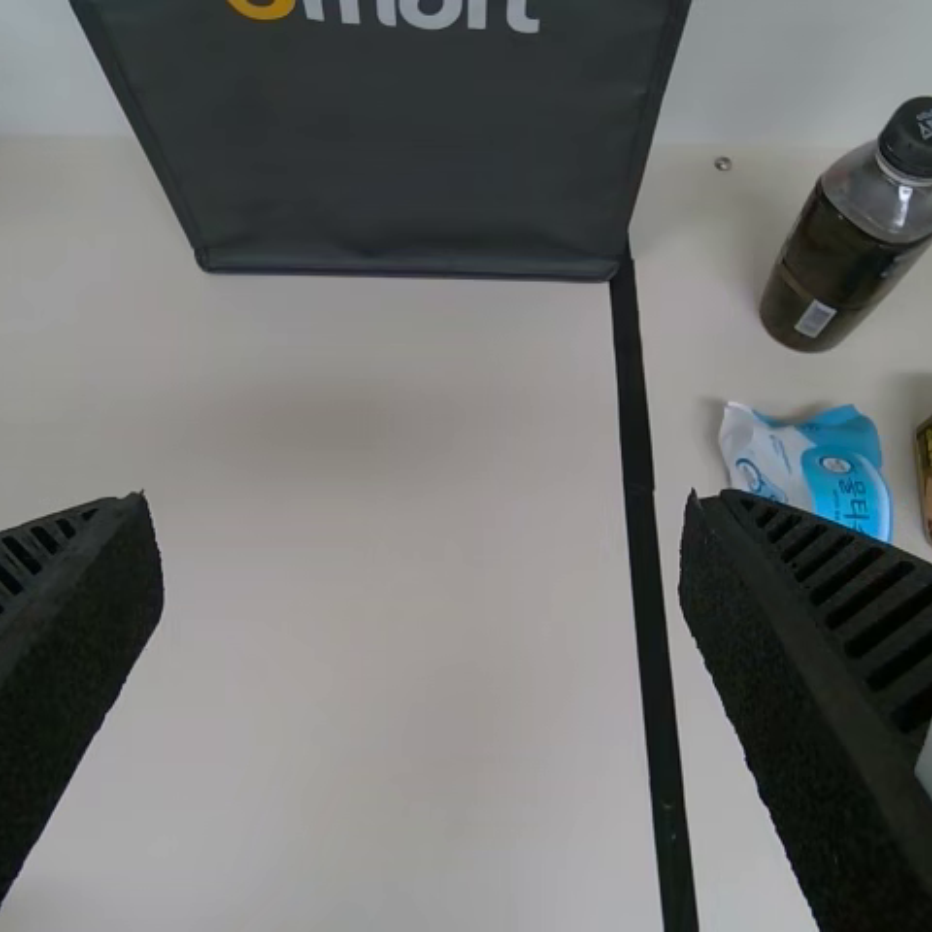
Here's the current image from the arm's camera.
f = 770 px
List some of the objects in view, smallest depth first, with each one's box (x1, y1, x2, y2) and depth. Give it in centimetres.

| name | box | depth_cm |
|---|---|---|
| blue white plastic packet | [720, 402, 893, 542] | 41.3 |
| black fabric bin | [72, 0, 689, 280] | 43.2 |

